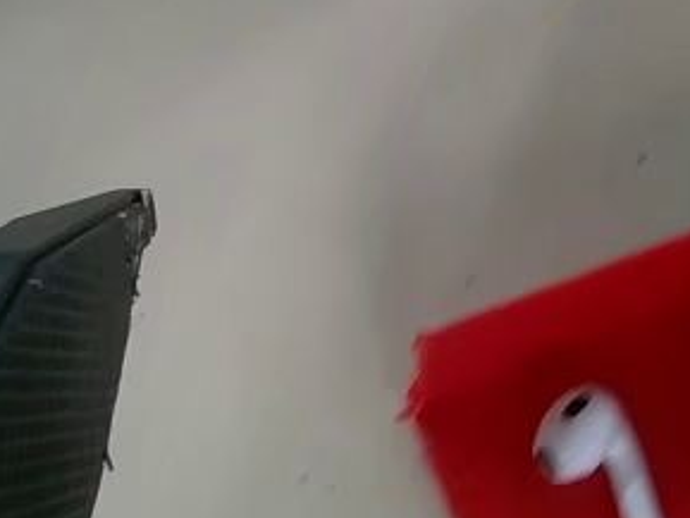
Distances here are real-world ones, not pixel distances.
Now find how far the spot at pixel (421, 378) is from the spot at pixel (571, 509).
41 mm

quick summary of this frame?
A white earbud lies on a red piece of material at the lower right, over a pale surface, with a dark gripper finger at the left edge.

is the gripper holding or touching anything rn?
No, the dark finger on the left isn't visibly holding or touching anything.

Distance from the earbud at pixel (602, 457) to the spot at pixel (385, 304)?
67 mm

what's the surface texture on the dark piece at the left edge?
fine horizontal ridges

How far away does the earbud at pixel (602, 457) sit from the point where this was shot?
196 mm

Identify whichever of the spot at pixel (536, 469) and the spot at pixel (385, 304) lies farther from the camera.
The spot at pixel (385, 304)

